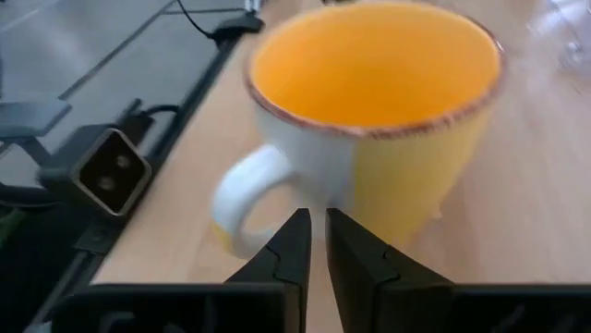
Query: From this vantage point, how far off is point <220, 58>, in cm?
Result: 32.3 centimeters
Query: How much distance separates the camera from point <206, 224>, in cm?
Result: 19.1 centimeters
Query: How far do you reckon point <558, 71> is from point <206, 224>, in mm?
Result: 297 millimeters
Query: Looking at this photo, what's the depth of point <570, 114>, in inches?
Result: 8.3 inches
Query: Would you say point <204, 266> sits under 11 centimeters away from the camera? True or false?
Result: False
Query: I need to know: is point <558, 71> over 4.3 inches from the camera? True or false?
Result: True
